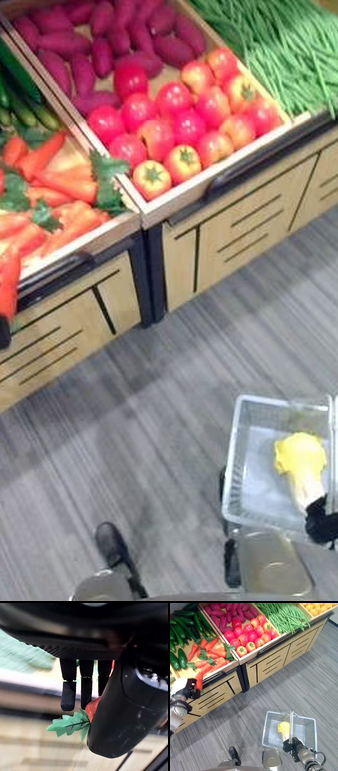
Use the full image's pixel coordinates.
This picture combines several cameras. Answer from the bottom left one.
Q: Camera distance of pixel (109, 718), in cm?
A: 6.2 centimetres.
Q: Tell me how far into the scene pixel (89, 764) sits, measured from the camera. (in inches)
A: It's 13.9 inches away.
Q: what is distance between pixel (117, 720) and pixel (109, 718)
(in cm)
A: It's about 0.5 centimetres.
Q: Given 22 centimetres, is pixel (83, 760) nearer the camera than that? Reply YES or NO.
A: NO
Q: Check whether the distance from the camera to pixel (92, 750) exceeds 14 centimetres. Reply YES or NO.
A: NO
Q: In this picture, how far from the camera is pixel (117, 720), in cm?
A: I'd estimate 5.9 centimetres.
